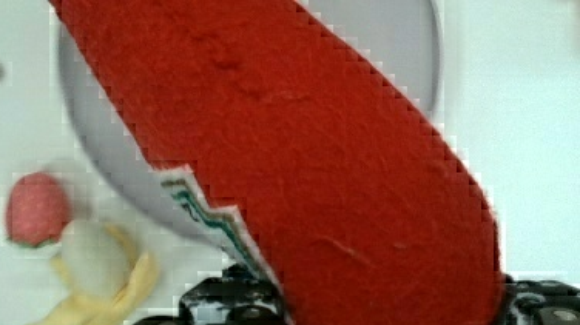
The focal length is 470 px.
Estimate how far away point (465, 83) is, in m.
0.336
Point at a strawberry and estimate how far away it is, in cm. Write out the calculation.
Position in the image: (37, 211)
Edges: (37, 173), (37, 245)
Apparent size = 245 - 173 = 72 px
True size: about 4.5 cm
Distance = focal length * true size / apparent size = 470 * 4.5 / 72 = 29.4 cm
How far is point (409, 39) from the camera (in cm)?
33.8
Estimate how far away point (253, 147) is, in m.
0.110
